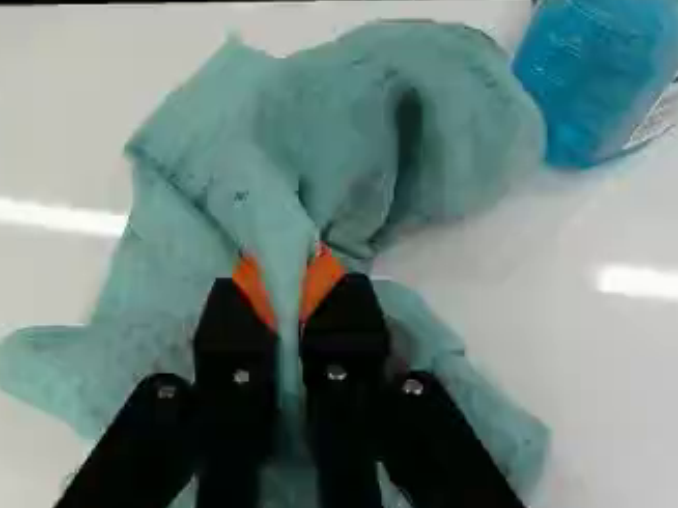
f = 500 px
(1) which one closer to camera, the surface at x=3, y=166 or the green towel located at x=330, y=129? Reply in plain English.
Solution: The surface at x=3, y=166 and the green towel located at x=330, y=129 differ in depth, and the closer of them is the green towel located at x=330, y=129.
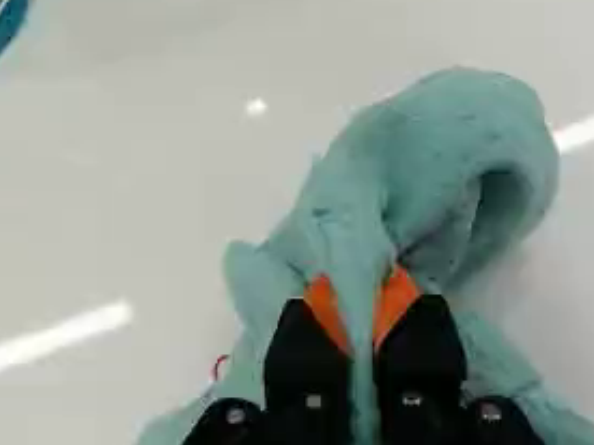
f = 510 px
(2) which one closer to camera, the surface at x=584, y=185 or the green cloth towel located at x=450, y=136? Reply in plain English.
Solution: The surface at x=584, y=185 and the green cloth towel located at x=450, y=136 differ in depth, and the closer of them is the green cloth towel located at x=450, y=136.
